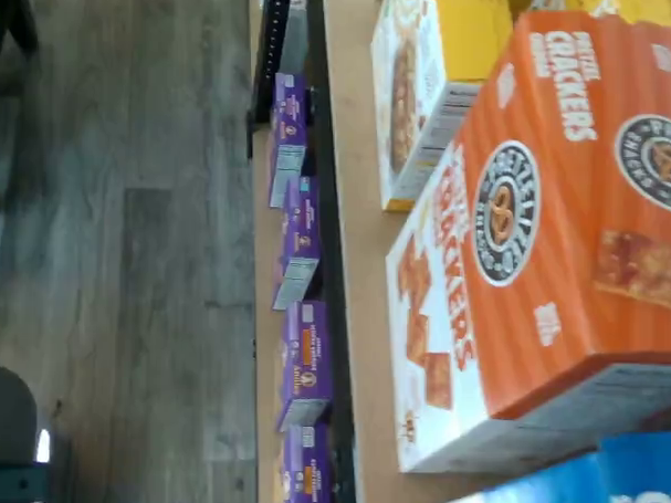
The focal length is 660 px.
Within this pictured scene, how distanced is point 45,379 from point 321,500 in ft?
1.696

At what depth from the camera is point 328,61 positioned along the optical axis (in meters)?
0.512

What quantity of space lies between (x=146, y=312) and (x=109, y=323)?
60 mm

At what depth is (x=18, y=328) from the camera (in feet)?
3.536

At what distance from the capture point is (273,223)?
119.4 centimetres

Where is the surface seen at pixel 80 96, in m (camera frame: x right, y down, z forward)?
(-0.491, -0.297, 1.307)

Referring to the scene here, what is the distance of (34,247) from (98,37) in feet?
1.605

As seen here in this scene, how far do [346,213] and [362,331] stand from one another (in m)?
0.085

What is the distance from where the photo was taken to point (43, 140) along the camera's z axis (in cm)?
124.8

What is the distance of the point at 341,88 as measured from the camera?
1.644 ft

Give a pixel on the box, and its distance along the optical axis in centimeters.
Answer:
(601, 481), 17.7 centimeters

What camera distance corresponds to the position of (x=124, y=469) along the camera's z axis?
101.0 centimetres

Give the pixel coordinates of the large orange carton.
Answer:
(546, 244)

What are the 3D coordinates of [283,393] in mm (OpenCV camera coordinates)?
(-70, 192, 899)

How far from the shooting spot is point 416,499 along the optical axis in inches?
14.57

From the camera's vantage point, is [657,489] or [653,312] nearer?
[657,489]

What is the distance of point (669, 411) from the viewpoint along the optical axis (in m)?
0.255

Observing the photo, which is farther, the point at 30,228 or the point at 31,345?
the point at 30,228
